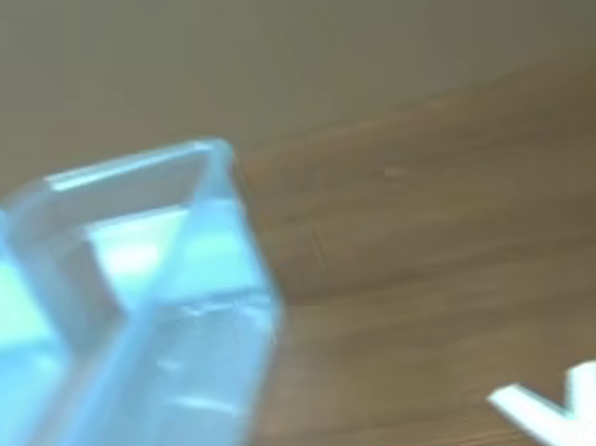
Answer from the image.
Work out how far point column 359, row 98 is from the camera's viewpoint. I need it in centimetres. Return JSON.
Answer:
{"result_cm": 59.9}
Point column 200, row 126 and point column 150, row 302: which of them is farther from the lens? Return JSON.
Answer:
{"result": "point column 200, row 126"}
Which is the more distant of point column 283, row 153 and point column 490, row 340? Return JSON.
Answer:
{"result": "point column 283, row 153"}
